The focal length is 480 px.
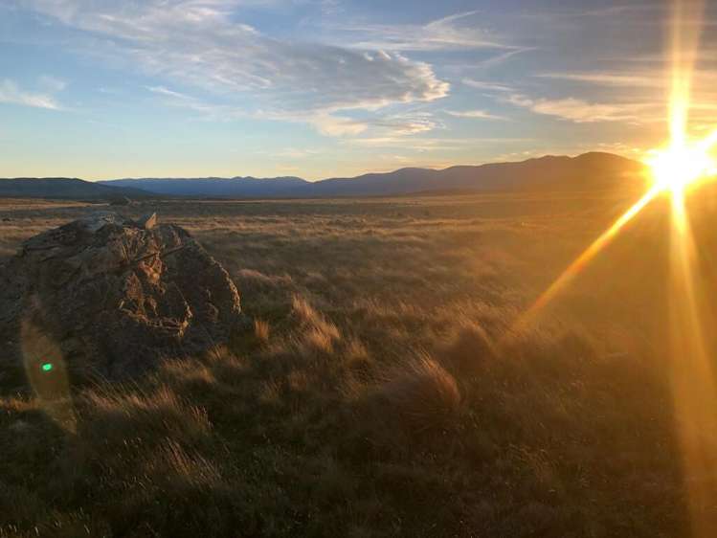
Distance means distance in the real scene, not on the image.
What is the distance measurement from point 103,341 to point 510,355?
5579 millimetres

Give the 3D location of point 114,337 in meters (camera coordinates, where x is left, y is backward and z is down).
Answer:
(3.35, -6.64, 0.94)

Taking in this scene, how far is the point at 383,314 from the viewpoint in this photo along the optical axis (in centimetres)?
880

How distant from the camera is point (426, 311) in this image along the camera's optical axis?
31.5ft

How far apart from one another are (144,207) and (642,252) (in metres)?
61.1

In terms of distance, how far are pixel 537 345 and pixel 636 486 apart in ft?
9.86

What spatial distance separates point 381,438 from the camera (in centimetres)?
459

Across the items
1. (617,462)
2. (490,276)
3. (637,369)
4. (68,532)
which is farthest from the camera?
(490,276)

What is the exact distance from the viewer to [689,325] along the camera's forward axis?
871 cm

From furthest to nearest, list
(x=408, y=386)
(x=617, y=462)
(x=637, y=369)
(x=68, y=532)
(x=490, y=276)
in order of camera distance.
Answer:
(x=490, y=276) → (x=637, y=369) → (x=408, y=386) → (x=617, y=462) → (x=68, y=532)

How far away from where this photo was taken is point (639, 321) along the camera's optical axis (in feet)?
30.8

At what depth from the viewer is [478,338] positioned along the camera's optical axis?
21.8 feet

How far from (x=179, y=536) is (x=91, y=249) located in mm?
5376

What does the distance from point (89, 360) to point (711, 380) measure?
796cm

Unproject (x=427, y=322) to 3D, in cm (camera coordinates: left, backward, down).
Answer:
(-120, -846, 93)

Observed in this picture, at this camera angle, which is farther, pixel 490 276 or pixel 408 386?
pixel 490 276

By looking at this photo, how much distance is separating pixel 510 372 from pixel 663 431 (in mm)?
1753

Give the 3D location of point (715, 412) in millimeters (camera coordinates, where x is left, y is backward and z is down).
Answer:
(-3778, -5125, 1514)

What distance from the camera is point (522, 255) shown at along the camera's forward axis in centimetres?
1886

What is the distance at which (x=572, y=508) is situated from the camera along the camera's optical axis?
367 cm

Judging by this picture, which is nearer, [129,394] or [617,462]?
[617,462]

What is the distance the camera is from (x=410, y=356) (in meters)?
6.26

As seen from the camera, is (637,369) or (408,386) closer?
(408,386)
